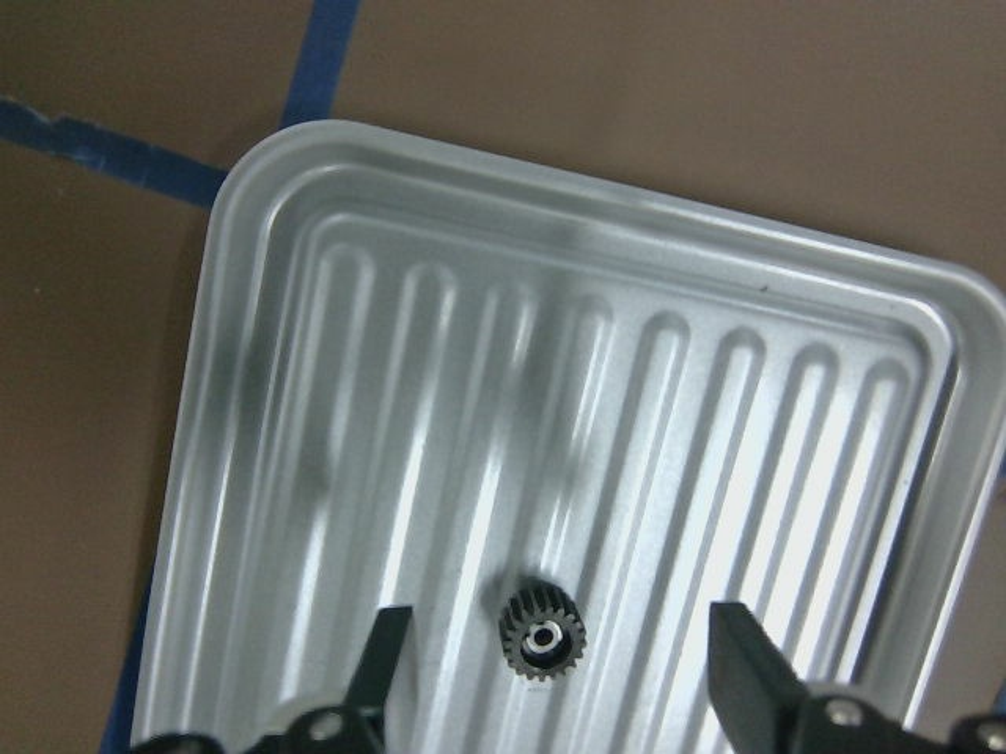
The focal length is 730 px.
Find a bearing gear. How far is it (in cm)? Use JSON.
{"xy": [543, 635], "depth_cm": 18.7}
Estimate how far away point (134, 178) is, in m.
0.17
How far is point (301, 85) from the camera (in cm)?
16.7
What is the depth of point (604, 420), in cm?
18.5
